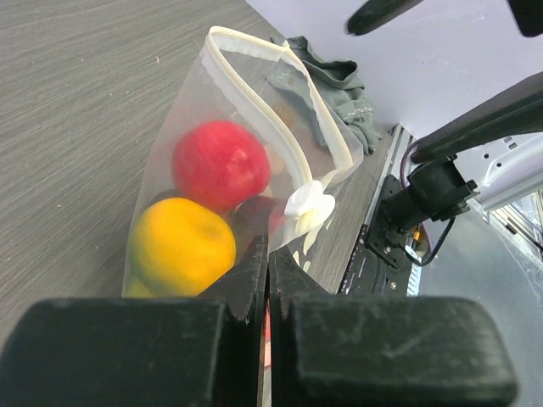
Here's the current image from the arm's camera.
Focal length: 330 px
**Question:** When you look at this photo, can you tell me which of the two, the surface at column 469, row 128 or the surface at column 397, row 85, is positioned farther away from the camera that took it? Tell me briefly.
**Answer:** The surface at column 397, row 85.

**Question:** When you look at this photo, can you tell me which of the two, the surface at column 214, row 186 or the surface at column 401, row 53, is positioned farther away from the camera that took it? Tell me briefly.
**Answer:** The surface at column 401, row 53.

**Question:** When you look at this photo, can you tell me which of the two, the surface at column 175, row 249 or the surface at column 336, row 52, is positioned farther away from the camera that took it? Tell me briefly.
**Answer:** The surface at column 336, row 52.

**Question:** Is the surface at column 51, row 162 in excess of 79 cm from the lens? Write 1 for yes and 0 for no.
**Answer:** 0

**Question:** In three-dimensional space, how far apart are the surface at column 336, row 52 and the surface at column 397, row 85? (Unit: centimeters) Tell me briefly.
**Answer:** Looks like 15.4 cm.

